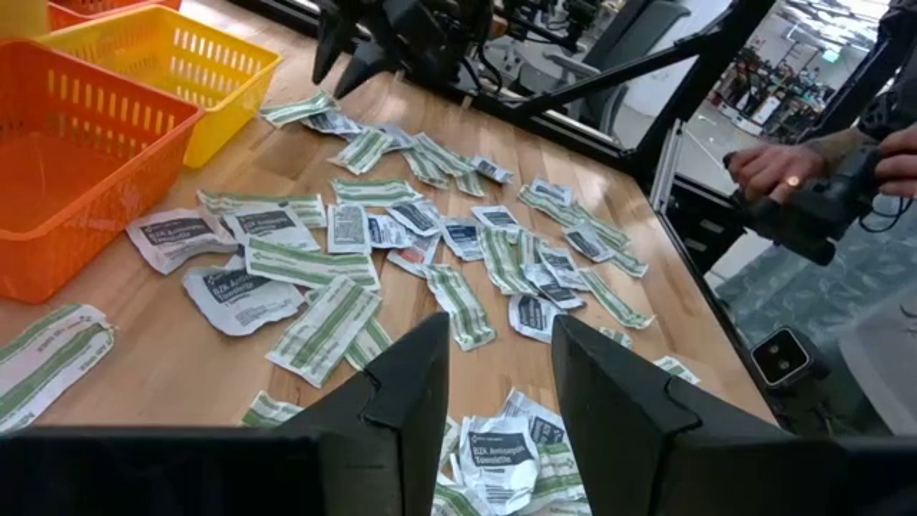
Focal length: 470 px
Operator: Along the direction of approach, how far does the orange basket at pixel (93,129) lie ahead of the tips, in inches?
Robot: 8.8
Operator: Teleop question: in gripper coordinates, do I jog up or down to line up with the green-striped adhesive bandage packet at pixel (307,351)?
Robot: down
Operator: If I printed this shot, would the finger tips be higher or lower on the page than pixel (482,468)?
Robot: Higher
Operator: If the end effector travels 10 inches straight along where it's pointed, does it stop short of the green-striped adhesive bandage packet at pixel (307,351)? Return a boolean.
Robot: False
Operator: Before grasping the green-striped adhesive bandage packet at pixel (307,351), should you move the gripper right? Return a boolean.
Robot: False
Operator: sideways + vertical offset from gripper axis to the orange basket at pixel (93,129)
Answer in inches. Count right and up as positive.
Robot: [-10.2, 1.3]
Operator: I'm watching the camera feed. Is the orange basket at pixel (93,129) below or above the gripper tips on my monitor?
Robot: Above
